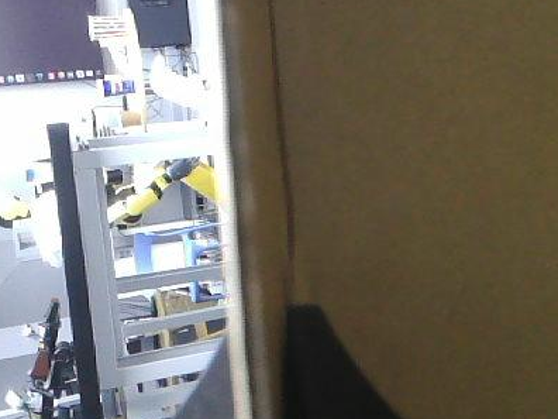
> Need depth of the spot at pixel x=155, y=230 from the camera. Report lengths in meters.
3.32 m
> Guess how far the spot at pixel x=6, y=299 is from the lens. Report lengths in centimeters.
420 cm
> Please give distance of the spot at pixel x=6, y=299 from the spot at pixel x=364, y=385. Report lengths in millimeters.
4450 mm
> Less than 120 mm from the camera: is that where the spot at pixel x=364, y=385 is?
Yes
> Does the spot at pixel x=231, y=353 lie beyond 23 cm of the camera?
No
